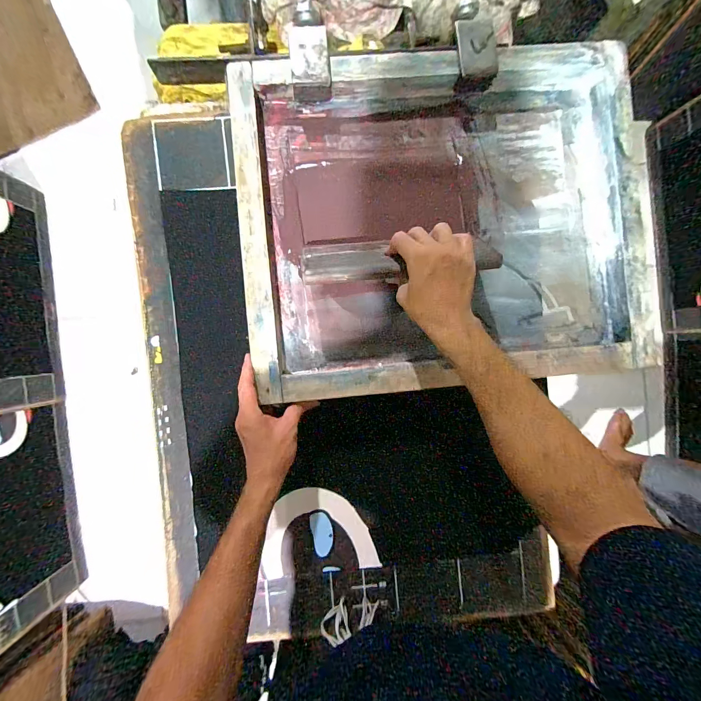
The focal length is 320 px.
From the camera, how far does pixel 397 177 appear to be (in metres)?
0.47

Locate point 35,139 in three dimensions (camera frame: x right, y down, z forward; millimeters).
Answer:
(-1230, -823, 1235)

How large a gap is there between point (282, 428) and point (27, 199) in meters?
1.47

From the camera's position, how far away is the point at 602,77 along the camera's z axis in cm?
46.1

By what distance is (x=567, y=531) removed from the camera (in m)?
0.28

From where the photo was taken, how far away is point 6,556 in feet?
3.42

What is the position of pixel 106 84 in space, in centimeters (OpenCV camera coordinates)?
(-93.9, -102.5, 122.0)

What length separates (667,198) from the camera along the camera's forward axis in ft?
4.21

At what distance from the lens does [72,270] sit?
1.33 meters

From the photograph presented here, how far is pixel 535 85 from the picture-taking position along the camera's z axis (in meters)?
0.47

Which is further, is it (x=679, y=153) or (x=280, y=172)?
(x=679, y=153)

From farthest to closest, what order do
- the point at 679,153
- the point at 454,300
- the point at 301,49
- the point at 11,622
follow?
the point at 679,153
the point at 11,622
the point at 301,49
the point at 454,300

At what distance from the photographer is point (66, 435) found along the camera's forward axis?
1261 millimetres

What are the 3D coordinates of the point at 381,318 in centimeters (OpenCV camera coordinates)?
(4.5, -4.6, 45.7)

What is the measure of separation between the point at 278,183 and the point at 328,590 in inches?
24.51

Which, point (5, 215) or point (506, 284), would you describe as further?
point (5, 215)

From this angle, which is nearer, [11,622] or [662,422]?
[11,622]

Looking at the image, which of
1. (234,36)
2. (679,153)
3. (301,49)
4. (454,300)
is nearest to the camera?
(454,300)

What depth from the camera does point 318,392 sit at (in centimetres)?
42.4

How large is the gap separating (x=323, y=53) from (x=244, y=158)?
0.18 m

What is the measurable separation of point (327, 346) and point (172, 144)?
1.233 ft

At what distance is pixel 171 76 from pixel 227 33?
12.1 centimetres

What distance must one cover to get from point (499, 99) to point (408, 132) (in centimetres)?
14.3
